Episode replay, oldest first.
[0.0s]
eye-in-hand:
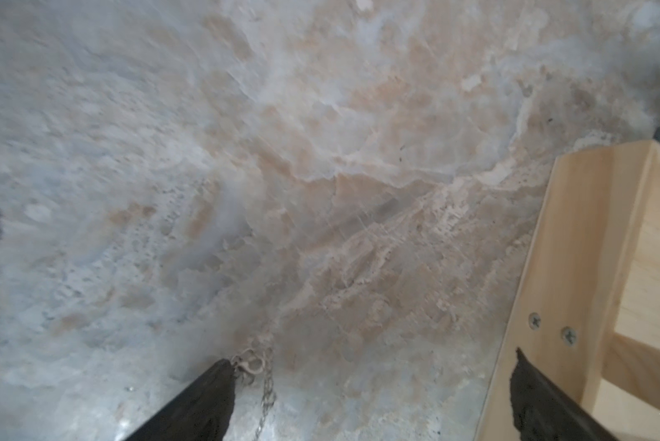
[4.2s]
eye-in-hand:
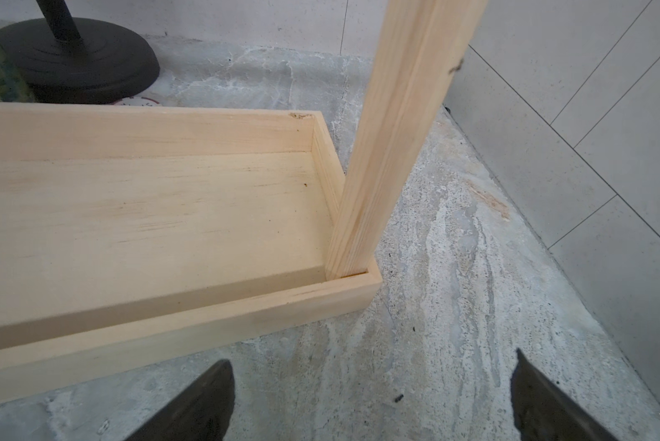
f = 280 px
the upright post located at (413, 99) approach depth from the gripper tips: 2.8 cm
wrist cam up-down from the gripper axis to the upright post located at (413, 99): 7.8 cm up
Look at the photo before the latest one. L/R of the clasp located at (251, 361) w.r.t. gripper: left
